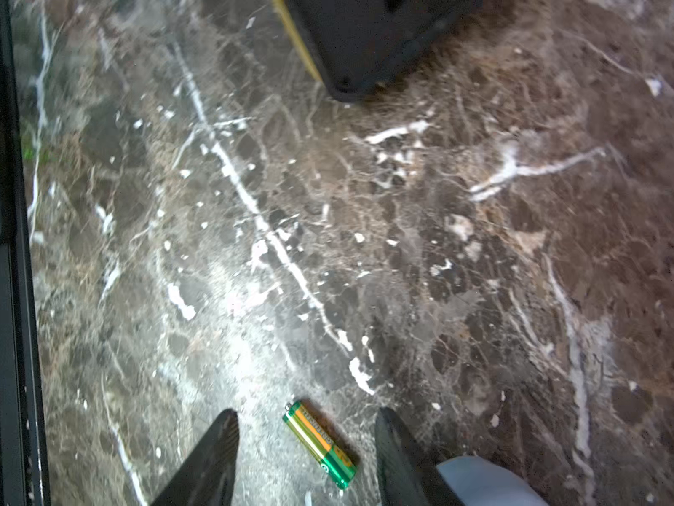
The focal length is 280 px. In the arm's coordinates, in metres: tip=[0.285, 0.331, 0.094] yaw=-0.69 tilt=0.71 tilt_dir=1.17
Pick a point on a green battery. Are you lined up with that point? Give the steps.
Green battery: at (331, 457)
Going straight down, the gripper lands at: (337, 378)
Error right in the image ≈ -0.002 m
Error up in the image ≈ -0.040 m
Image right, in the arm's axes = (cos(yaw), sin(yaw)) = (cos(-0.69), sin(-0.69)) = (0.771, -0.637)
Image up, in the arm's axes = (-sin(yaw), cos(yaw)) = (0.637, 0.771)
Move = error right × image right + error up × image up = -0.002 × (0.771, -0.637) + (-0.040) × (0.637, 0.771) = (-0.027, -0.030) m
Goal = tip + move = (0.285, 0.331) + (-0.027, -0.030) = (0.258, 0.301) m
Length of the move = √((-0.027)² + (-0.030)²) = 0.040 m
Lined up (within 0.02 m)? 0.040 ≥ 0.02, so no
